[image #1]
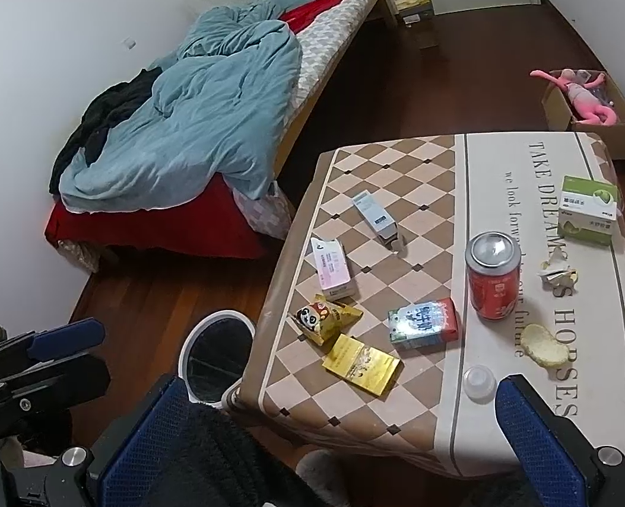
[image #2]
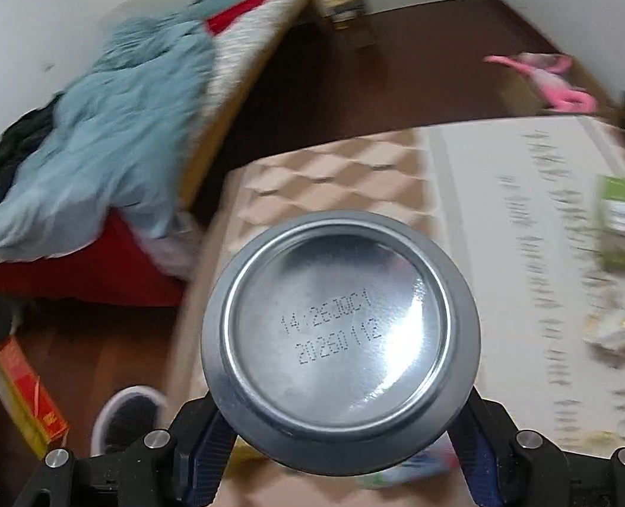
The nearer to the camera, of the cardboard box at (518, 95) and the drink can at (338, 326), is the drink can.
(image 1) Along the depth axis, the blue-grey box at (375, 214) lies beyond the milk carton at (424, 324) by 14.3 centimetres.
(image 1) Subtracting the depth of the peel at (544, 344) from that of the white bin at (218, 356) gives 61.1 centimetres.
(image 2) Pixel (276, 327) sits 8.2 centimetres from the camera.
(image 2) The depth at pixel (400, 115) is 134.5 centimetres.
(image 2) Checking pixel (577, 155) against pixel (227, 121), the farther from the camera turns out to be pixel (227, 121).
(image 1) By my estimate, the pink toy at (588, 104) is 92.8 centimetres from the camera.
